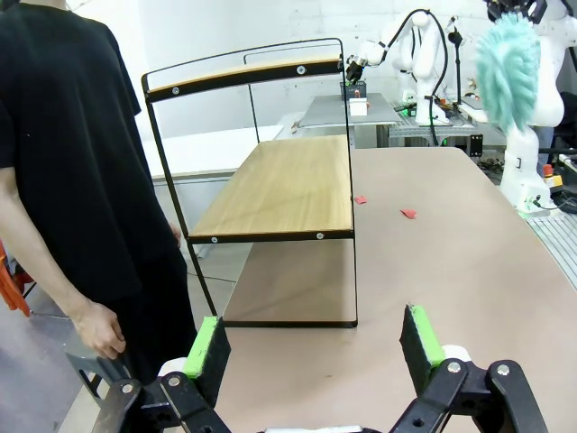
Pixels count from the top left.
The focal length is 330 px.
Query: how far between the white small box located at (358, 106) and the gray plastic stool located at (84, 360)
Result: 197.4 cm
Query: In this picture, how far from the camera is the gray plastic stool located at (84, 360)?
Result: 97.2 cm
